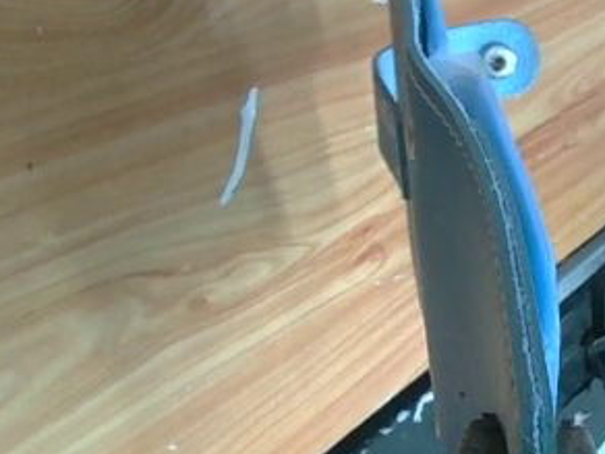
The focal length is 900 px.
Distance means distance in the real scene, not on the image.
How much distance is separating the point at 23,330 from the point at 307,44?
0.369 feet

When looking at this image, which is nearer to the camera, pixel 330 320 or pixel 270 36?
pixel 270 36

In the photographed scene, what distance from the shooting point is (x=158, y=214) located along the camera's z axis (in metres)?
0.250

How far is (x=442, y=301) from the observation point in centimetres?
14.3

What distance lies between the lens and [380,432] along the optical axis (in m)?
0.332

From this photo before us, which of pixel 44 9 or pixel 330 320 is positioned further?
pixel 330 320

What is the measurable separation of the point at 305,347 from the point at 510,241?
19.0 centimetres

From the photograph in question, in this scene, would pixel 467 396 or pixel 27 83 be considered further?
pixel 27 83

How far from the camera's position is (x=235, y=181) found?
0.266 meters

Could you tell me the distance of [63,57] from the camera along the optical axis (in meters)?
0.227

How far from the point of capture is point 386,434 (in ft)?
1.092

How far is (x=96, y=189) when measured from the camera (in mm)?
237

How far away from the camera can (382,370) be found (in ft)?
1.067

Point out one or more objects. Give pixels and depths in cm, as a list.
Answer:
- card holder (475, 274): 12.3 cm

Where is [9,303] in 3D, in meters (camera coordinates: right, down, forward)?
(-0.064, 0.018, 0.226)

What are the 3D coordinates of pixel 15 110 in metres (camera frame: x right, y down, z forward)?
(-0.060, -0.024, 0.221)

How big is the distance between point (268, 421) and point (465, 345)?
16.6cm

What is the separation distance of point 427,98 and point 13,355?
13.4 cm
